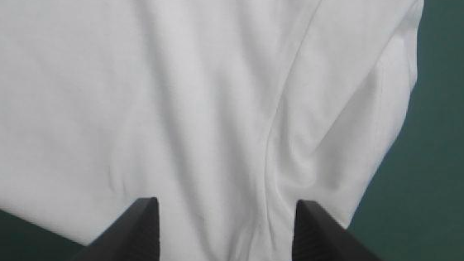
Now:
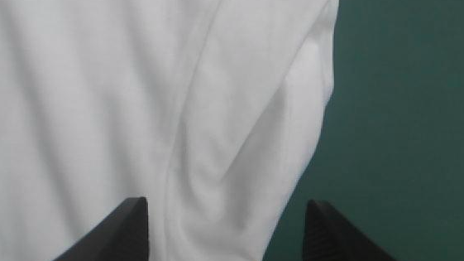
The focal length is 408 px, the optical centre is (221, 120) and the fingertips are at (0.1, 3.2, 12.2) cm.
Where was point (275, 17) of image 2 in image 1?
[369, 12]
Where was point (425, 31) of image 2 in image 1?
out of view
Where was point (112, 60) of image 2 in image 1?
[225, 46]
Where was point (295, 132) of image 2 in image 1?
[384, 110]
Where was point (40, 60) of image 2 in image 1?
[167, 44]
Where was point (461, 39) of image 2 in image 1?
out of view
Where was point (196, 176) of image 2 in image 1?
[293, 144]
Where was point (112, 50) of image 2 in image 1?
[225, 37]
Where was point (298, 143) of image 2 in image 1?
[388, 119]
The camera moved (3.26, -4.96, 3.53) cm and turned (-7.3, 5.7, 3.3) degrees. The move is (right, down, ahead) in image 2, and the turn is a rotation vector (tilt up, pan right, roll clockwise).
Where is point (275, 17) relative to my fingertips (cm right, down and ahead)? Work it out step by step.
Same point in image 1: (369, 12)
Lens distortion: small
Corrected for the turn = (369, 12) rotated by (7.3, -5.7, -3.3) degrees = (322, -49)
Shift in y = -49 - 17 = -66 px
Pixels from centre = -49 - 120 = -169 px
Depth = (focal length * move down - pixels from centre * move ahead) / shift = (408 * (-4.96) - (-169) * 3.53) / (-66) = (-2023.68 - (-596.57)) / (-66) = -1427.11 / (-66) = 21.6 cm
Right of the camera = (x - centre x) * depth / focal length = (275 - 221) * 21.6 / 408 = 2.9 cm
Down from the camera = (y - centre y) * depth / focal length = (17 - 120) * 21.6 / 408 = -5.5 cm
From the fingertips = (right, down, depth) - fingertips = (2.9, -5.5, 21.6) - (0.1, 3.2, 12.2) = (2.8, -8.7, 9.4) cm
If I closed now, would that point be between the fingertips? no
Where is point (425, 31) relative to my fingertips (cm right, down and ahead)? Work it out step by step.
Same point in image 1: out of view, so can't triangulate
Depth: about 21.8 cm
Right of the camera = (x - centre x) * depth / focal length = (425 - 221) * 21.8 / 408 = 10.9 cm
Down from the camera = (y - centre y) * depth / focal length = (31 - 120) * 21.8 / 408 = -4.8 cm
From the fingertips = (right, down, depth) - fingertips = (10.9, -4.8, 21.8) - (0.1, 3.2, 12.2) = (10.8, -8.0, 9.6) cm
If I closed now, would that point be between the fingertips? no
